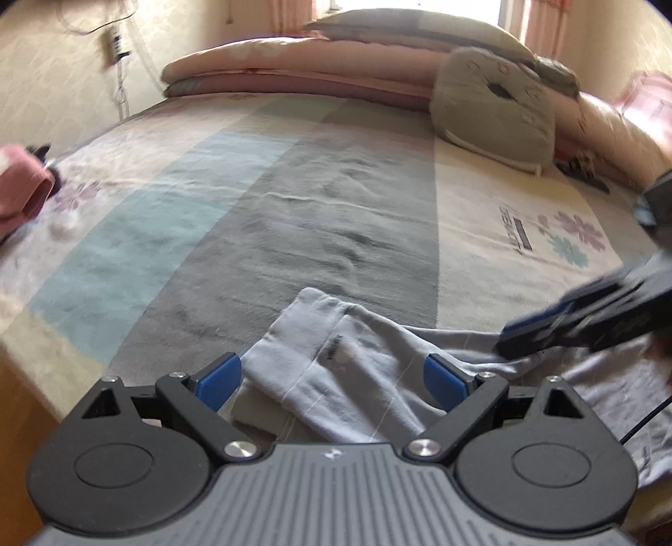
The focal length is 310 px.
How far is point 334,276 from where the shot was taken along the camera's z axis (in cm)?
27.5

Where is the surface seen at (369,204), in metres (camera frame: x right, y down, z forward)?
(0.043, -0.095, 0.363)

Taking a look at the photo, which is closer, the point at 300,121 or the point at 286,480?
the point at 286,480

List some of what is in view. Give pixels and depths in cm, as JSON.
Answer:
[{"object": "pale grey garment", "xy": [336, 378], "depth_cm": 19.2}]

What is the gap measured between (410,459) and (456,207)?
379 mm

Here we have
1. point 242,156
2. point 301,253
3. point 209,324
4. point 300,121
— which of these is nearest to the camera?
point 209,324

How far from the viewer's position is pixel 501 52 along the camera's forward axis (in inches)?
23.30

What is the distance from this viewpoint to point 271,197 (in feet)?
1.19

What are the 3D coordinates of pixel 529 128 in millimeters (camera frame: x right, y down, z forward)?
(416, -328, 507)

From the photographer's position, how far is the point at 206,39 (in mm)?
1515

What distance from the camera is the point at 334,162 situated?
17.46 inches

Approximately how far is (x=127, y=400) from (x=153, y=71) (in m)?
1.93

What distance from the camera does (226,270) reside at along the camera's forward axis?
27.5 cm

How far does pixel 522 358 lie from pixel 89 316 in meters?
0.38

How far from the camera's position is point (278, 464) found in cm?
5.5

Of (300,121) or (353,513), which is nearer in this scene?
(353,513)

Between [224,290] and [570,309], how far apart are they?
28.2 cm

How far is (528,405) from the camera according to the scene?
8.4cm
